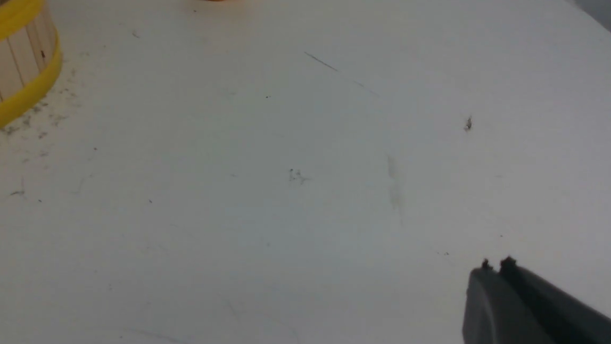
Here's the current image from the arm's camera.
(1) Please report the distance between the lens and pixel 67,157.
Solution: 30.5 centimeters
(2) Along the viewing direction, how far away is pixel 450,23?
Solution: 51.9 centimeters
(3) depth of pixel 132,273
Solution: 24.6 centimeters
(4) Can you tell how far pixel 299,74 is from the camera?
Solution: 41.1 centimeters
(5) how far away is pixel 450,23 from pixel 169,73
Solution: 30.3 centimeters
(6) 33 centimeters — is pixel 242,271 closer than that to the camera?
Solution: yes
